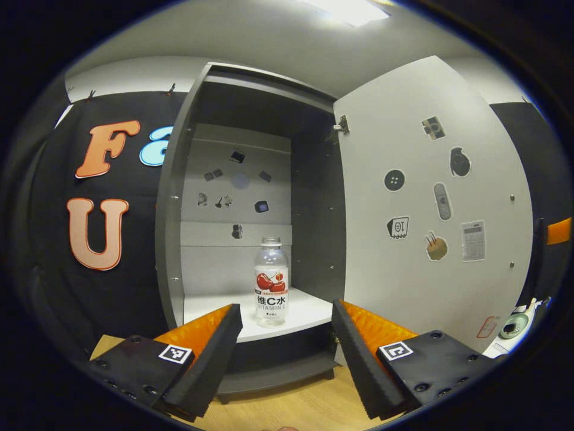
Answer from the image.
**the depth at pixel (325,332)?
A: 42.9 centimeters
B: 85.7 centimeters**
A

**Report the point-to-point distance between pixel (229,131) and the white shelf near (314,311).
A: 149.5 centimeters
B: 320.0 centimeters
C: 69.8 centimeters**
C

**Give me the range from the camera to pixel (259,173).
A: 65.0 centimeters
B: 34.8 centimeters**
A

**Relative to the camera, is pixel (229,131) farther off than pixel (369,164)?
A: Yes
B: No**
A

